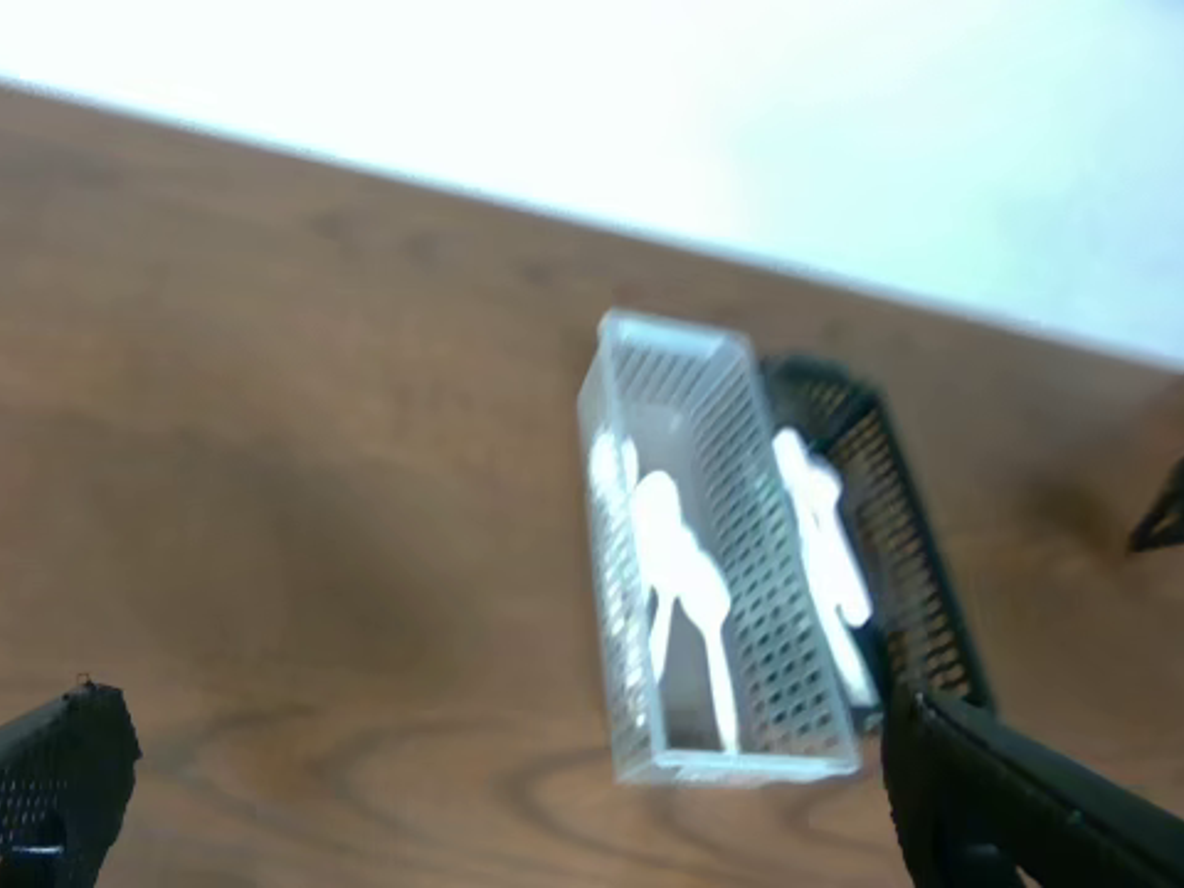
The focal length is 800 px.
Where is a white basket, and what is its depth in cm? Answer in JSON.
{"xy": [672, 393], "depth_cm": 68.1}
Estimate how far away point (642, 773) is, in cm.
49.0
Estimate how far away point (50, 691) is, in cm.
44.6
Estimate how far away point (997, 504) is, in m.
0.753
